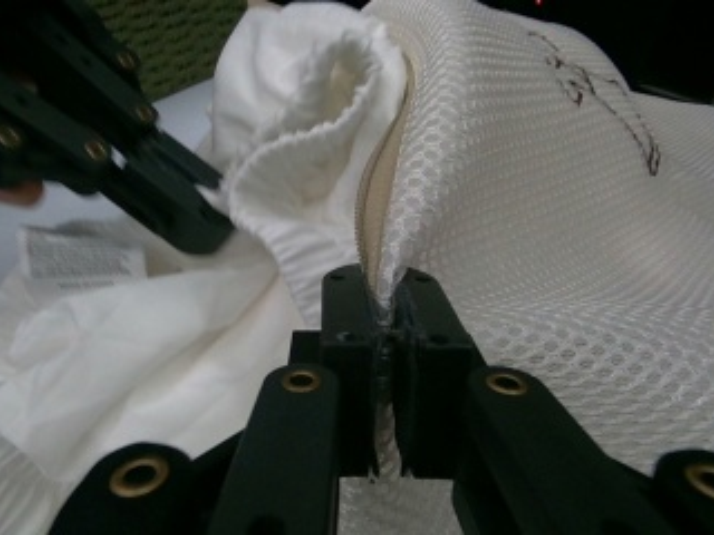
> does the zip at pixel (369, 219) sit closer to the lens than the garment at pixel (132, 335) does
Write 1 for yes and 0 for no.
1
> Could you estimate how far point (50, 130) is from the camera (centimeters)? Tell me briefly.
Point (50, 130) has a depth from the camera of 13.8 cm.
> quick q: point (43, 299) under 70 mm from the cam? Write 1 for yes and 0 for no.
0
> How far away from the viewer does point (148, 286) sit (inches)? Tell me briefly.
The depth of point (148, 286) is 6.9 in.
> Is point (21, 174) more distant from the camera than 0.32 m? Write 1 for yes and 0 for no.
0
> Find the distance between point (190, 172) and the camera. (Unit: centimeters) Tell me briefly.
Along the camera's viewing axis, point (190, 172) is 16.7 cm out.
